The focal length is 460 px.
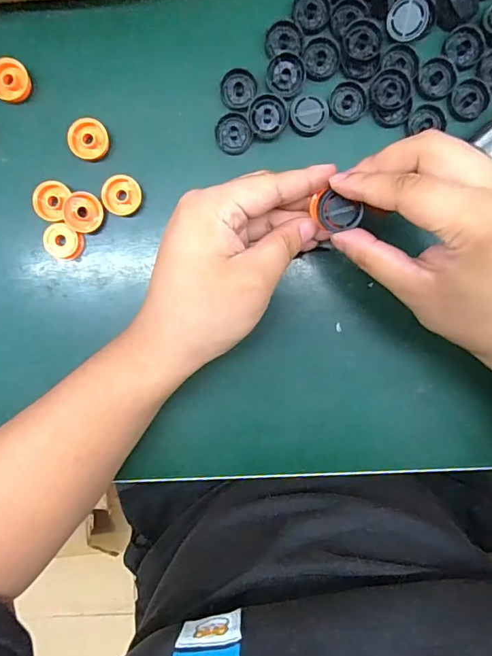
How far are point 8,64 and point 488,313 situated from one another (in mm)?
326

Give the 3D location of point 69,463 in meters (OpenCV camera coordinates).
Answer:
(-0.098, 0.076, 0.256)

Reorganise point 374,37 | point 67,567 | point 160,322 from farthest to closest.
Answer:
1. point 67,567
2. point 374,37
3. point 160,322

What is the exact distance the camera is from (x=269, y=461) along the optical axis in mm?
328

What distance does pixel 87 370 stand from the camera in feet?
0.834

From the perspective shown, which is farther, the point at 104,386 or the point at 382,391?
the point at 382,391

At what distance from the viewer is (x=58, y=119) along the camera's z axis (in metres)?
0.313

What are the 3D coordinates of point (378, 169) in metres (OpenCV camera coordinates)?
(0.069, -0.083, 0.240)

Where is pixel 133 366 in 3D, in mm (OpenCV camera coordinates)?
(-60, 21, 245)

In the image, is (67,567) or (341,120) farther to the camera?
(67,567)

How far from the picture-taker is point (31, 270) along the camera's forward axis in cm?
31.6

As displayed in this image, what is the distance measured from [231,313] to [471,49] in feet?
0.803

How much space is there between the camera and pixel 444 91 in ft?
1.004

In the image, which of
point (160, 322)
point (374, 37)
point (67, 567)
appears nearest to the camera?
point (160, 322)

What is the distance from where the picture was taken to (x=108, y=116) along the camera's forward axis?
0.314 metres

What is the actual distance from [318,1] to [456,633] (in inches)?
15.53

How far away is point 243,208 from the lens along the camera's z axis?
9.33 inches

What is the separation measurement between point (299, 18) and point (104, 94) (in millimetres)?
140

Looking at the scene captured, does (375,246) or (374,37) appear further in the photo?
(374,37)

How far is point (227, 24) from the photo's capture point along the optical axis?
305 millimetres

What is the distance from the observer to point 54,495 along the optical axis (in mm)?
258

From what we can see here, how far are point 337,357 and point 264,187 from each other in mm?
138
